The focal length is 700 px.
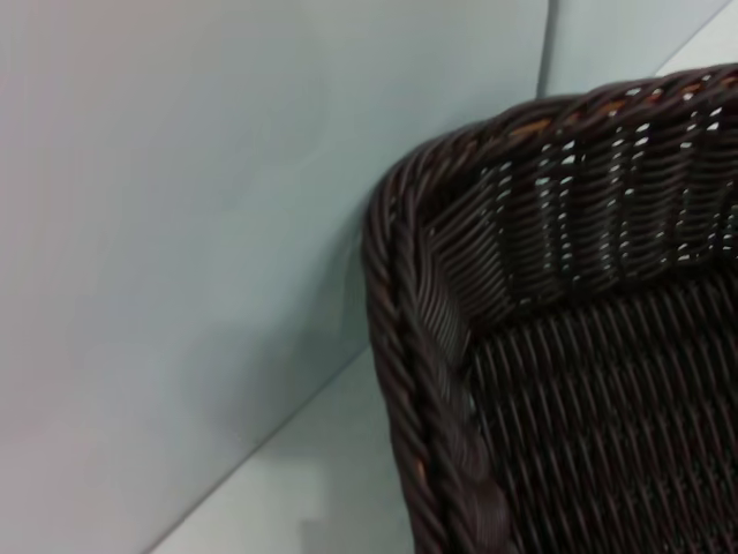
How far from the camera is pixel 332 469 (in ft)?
1.057
